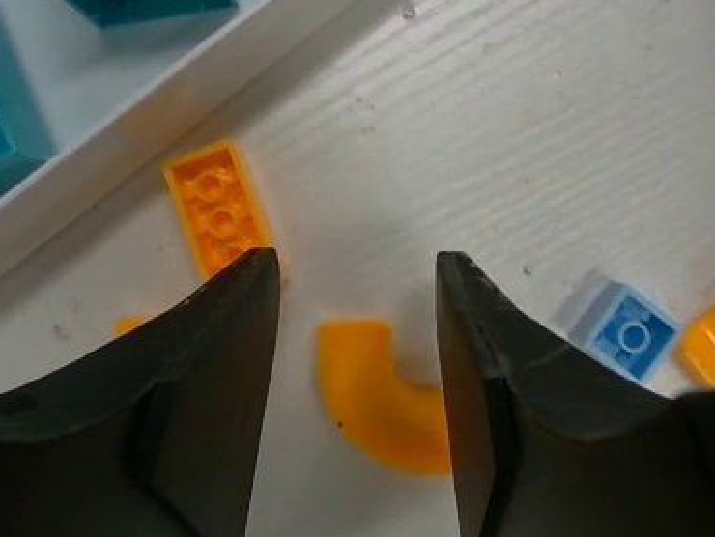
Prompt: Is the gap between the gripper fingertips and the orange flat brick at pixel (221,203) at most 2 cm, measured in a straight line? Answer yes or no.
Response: No.

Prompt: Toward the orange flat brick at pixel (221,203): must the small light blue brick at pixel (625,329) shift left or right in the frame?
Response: Left.

